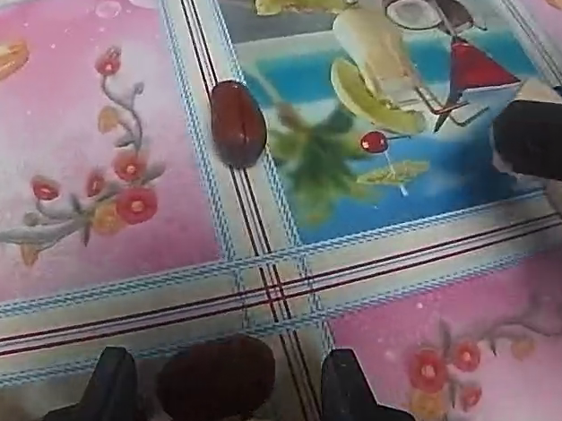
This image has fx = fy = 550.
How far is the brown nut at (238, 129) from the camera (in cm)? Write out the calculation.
True size ≈ 2.8 cm
Edge pixels: (234, 81), (243, 168)
Size in pixels = √((243 − 234)² + (168 − 81)²) = 87 px
Depth = focal length × true size ÷ size in pixels = 550 × 2.8 ÷ 87 = 17.7 cm
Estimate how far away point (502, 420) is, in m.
0.133
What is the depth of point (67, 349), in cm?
13.9
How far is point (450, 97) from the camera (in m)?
0.188
